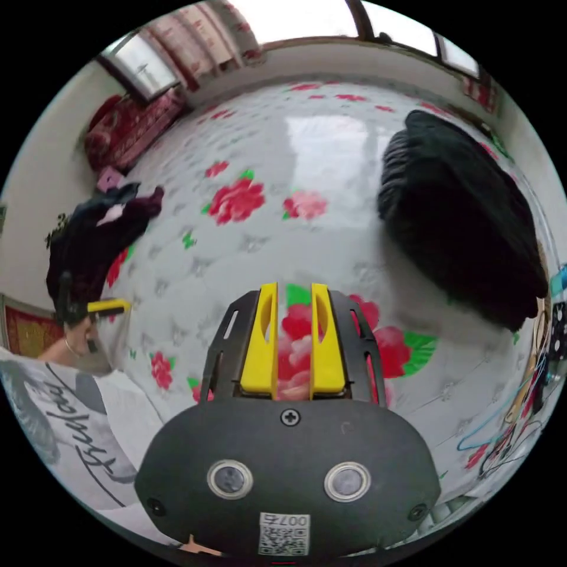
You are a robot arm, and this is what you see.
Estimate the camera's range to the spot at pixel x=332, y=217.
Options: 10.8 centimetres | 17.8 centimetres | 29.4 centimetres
29.4 centimetres
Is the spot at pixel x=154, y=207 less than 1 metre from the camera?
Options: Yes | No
Yes
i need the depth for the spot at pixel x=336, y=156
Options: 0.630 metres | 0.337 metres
0.337 metres
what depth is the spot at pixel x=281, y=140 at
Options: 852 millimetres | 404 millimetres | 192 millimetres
404 millimetres
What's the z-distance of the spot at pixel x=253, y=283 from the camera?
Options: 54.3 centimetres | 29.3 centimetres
29.3 centimetres
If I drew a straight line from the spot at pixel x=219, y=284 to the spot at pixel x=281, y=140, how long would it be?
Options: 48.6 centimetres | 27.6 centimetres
48.6 centimetres
